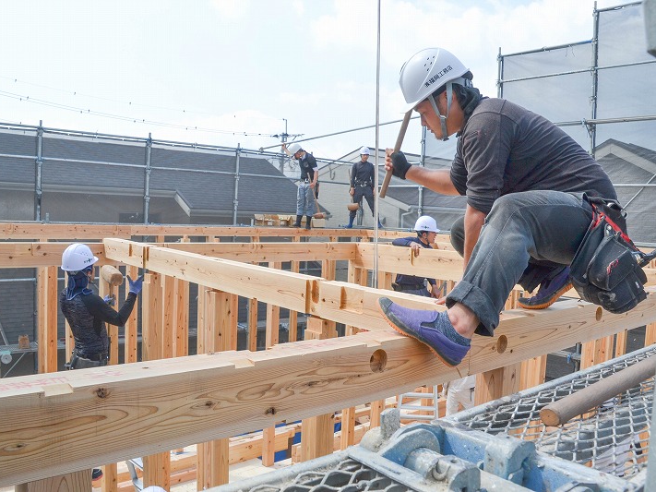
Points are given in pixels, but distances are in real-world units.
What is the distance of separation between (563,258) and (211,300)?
8.78 feet

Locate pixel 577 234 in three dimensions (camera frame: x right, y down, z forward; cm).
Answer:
(102, -5, 237)

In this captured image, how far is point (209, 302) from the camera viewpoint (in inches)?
172

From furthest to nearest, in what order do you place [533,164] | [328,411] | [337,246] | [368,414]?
[368,414] > [337,246] > [533,164] > [328,411]

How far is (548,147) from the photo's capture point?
261cm

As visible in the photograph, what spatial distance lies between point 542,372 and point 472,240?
8.45 feet

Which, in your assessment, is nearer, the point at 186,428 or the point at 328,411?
the point at 186,428

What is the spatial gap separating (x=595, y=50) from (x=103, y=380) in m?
12.5

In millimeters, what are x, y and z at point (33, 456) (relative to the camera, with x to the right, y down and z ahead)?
(-711, 508, 1403)

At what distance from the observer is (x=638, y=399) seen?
6.32 feet

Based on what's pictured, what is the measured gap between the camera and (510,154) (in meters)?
2.61

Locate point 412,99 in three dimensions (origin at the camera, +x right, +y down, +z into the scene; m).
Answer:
(0.39, -0.68, 2.70)

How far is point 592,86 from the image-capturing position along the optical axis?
11.7m

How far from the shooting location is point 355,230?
39.4 feet

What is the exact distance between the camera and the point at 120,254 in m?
5.59

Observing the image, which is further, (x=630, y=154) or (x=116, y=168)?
(x=116, y=168)

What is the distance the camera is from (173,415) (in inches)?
65.6

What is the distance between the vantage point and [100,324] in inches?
222

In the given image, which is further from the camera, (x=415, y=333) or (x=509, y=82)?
(x=509, y=82)

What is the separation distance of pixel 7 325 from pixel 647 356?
46.7 feet

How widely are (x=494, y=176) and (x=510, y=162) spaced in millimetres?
217

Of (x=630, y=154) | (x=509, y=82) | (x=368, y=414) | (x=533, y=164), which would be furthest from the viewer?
(x=509, y=82)

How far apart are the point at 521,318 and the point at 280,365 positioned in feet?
4.32
